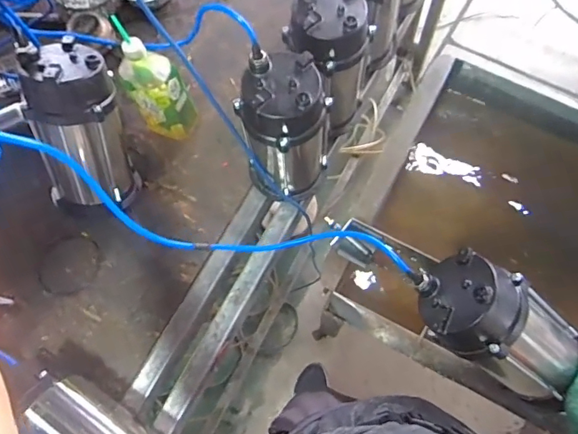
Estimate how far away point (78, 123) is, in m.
0.68
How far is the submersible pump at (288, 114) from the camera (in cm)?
74.6
